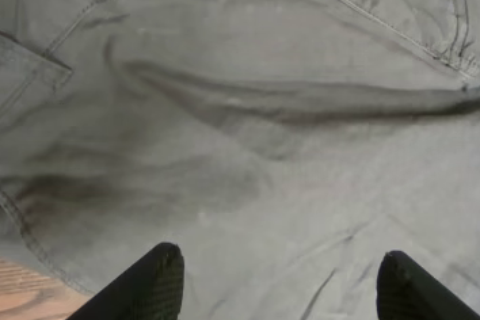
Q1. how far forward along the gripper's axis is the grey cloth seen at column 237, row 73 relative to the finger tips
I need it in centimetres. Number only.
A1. 16.1

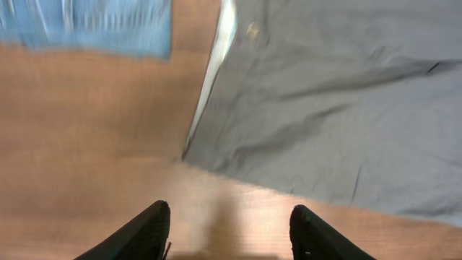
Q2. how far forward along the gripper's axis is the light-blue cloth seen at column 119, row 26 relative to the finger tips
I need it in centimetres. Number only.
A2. 26.2

